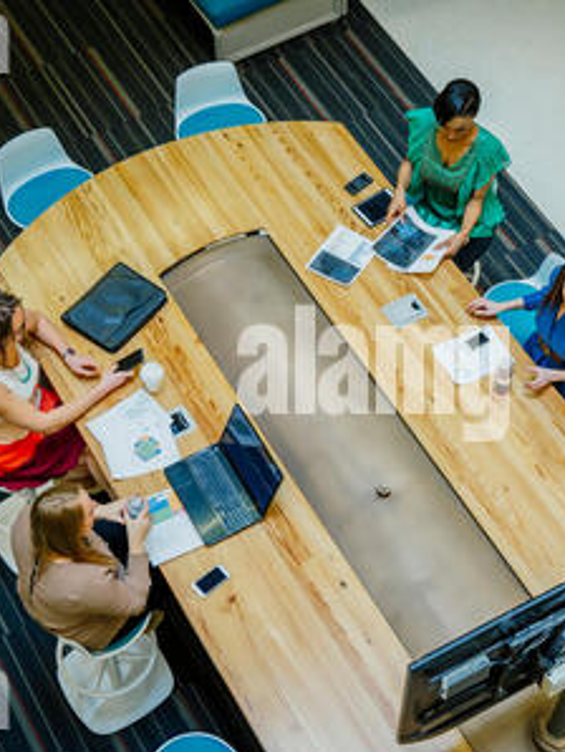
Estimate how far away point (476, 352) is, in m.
4.086
